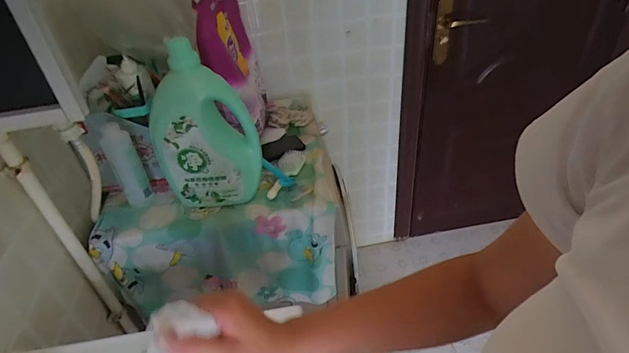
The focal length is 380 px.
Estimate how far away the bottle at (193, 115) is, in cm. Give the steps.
Edges: (171, 37), (231, 205)
Physical size parallel to the image plane ≈ 38.4 cm
Size in pixels = sqrt((231 - 171)^2 + (205 - 37)^2) = 178 px
Distance from the camera = focal length * physical size / size in pixels = 380 * 38.4 / 178 = 82.0 cm
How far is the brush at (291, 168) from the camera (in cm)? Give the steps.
Edges: (305, 155), (266, 196)
Physical size parallel to the image plane ≈ 14.3 cm
Size in pixels = sqrt((305 - 266)^2 + (196 - 155)^2) = 57 px
Distance from the camera = focal length * physical size / size in pixels = 380 * 14.3 / 57 = 95.3 cm
